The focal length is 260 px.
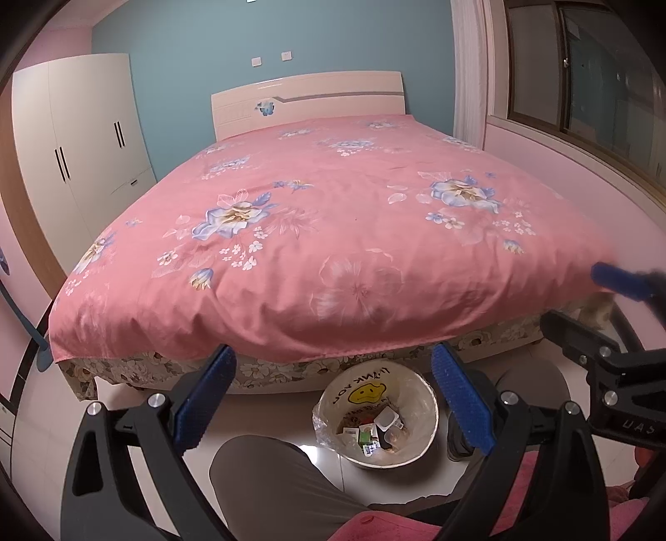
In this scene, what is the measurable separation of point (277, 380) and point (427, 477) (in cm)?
52.3

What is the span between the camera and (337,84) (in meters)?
1.807

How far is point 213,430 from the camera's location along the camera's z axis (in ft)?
2.214

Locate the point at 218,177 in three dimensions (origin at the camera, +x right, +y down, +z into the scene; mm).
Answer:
(-487, -410, 922)

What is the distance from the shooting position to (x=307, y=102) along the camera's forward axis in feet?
6.197

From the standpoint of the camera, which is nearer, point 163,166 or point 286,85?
point 286,85

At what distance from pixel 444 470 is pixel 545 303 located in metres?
0.539

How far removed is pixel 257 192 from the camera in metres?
0.690

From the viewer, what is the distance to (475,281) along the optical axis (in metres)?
0.403

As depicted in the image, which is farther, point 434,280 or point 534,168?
point 534,168

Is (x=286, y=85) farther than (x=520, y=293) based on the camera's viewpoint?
Yes

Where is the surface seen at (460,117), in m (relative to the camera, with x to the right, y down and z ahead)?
(1.169, -1.492, 1.837)

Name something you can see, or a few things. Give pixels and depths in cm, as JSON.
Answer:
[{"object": "trash bin", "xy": [376, 416], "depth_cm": 66.7}, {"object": "pink floral quilt", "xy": [333, 232], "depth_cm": 47.9}]

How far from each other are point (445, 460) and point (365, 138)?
4.716 ft

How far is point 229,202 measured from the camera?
669 millimetres

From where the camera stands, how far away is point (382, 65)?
1722 millimetres

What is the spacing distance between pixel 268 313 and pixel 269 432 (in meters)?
0.528

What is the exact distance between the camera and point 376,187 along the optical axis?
2.140 feet
